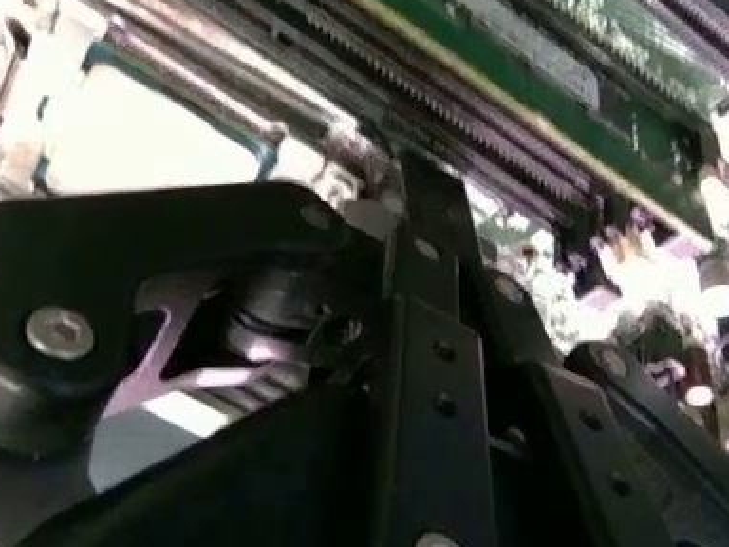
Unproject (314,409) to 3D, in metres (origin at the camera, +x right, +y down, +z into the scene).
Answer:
(-0.006, 0.015, 0.086)

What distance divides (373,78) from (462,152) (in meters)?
0.023

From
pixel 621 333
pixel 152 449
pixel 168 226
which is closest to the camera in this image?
pixel 168 226

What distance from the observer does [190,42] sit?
0.142 m

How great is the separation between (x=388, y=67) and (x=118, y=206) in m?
0.063

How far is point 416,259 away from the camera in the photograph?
0.383 ft

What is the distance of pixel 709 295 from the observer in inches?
6.25

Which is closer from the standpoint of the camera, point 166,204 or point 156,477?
point 156,477

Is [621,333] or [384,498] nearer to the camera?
[384,498]

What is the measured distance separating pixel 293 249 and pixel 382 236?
2.5cm

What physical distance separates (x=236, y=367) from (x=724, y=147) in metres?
0.098

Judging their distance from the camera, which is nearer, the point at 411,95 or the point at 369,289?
the point at 369,289

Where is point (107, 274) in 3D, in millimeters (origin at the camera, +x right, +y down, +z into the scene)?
(-29, 0, 85)

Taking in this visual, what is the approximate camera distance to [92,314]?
0.079 metres

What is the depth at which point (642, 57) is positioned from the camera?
0.427ft

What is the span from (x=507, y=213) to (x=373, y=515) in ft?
0.347

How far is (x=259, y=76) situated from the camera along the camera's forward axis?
0.146 meters

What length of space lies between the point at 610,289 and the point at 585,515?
0.076m

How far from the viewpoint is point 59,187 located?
17.2 cm

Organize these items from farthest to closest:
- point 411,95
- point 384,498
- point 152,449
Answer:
point 152,449
point 411,95
point 384,498

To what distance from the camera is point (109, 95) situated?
15.0 centimetres

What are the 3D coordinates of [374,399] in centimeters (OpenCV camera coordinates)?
(0.1, 1.4, 8.6)

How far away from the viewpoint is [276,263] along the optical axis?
107mm
